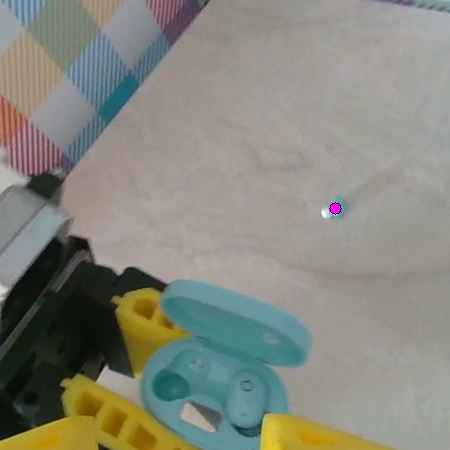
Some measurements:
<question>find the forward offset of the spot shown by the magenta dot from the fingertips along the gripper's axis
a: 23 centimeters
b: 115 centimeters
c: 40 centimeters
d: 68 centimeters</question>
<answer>c</answer>
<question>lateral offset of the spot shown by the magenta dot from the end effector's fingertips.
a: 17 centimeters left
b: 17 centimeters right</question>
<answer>b</answer>
